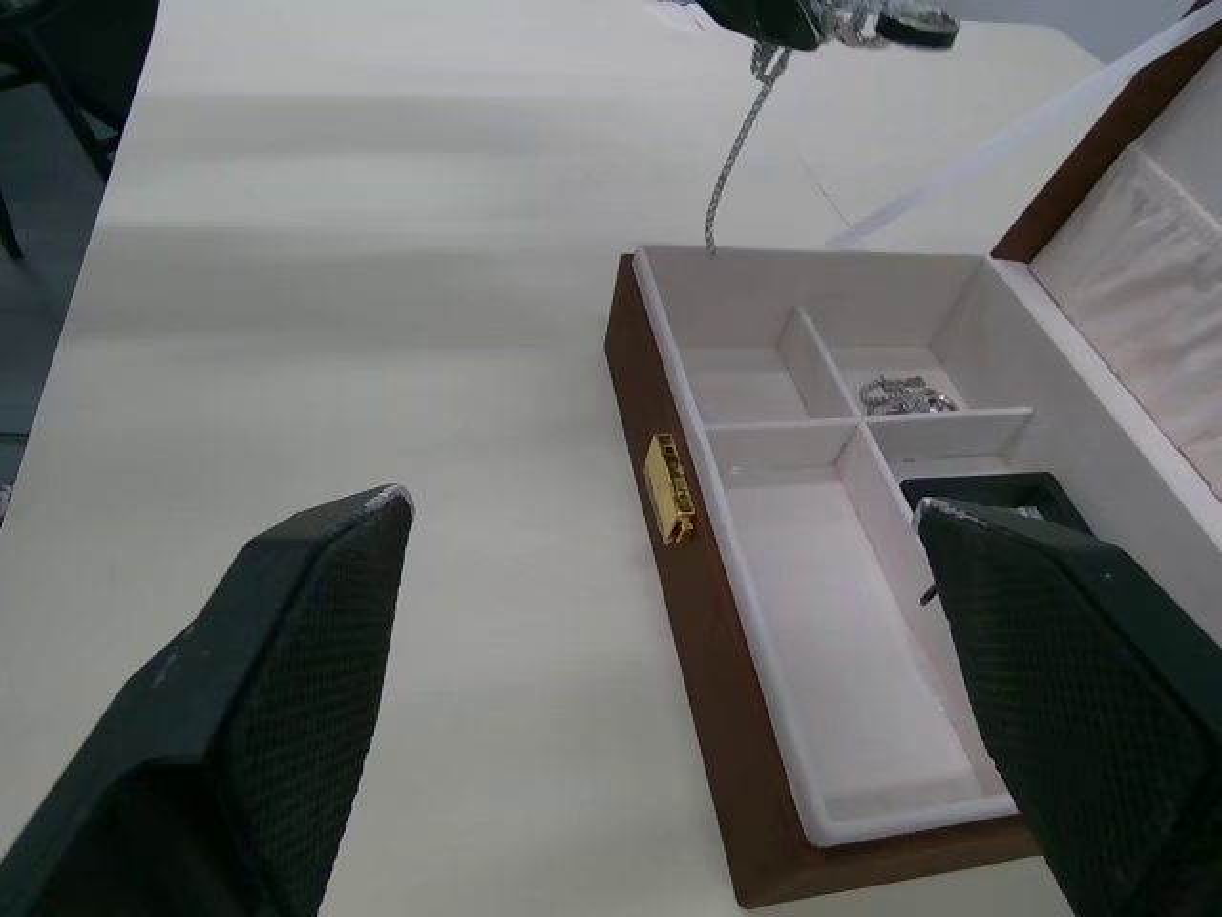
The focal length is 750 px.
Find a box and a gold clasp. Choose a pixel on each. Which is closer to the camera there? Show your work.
Box: at (812, 549), depth ≈ 27.3 cm
Gold clasp: at (663, 469), depth ≈ 23.9 cm
Depths: 23.9 < 27.3
Closer to the camera: gold clasp
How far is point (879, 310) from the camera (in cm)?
33.3
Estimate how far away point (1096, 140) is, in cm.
29.4
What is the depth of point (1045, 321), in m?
0.297
